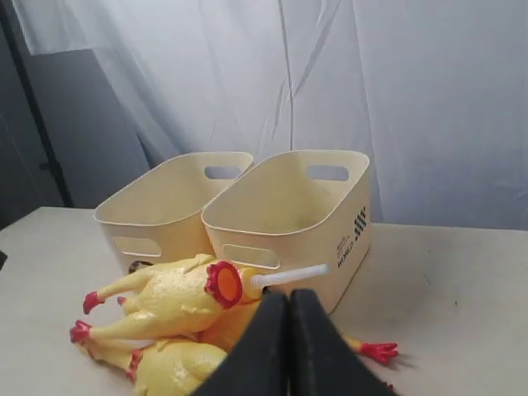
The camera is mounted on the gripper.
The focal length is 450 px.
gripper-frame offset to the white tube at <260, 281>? 28 mm to the left, 196 mm down and 356 mm forward.
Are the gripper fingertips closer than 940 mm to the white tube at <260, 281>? Yes.
